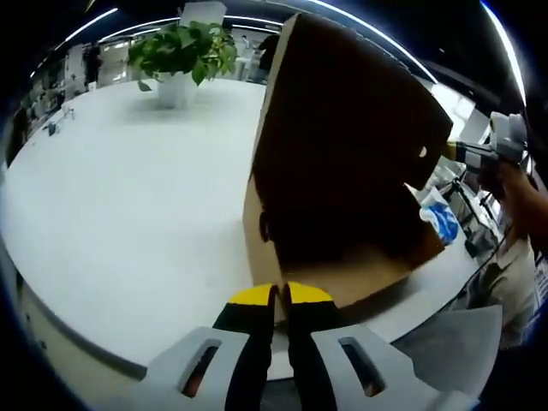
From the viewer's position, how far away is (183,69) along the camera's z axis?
0.34 meters

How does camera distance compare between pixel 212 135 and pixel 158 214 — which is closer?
pixel 158 214

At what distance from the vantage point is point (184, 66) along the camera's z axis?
0.33 metres

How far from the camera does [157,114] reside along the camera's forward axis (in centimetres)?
40.7

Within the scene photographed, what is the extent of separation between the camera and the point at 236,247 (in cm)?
22.3

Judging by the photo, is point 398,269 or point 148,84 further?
point 148,84

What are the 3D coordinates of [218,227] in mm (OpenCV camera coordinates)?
(-84, 32, 234)

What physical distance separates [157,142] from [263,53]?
2.73 m

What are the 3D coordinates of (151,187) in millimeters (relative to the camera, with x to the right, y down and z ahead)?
(-212, -28, 242)

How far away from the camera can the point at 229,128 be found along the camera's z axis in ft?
1.41

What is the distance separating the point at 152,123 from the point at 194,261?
416 millimetres

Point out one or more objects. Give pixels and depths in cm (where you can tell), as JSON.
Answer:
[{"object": "white pot", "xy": [176, 91], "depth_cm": 40.9}, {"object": "brown cardboard shoe box", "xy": [342, 274], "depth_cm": 21.0}, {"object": "blue-and-white packet", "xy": [438, 219]}, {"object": "broad white table", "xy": [128, 198], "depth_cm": 21.3}]

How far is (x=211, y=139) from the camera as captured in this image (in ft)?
1.22

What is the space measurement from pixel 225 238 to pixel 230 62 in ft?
1.84

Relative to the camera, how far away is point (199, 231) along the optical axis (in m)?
0.22

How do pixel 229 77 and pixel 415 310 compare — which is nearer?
pixel 415 310

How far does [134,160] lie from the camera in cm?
26.5

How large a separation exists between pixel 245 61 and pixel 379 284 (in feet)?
10.95
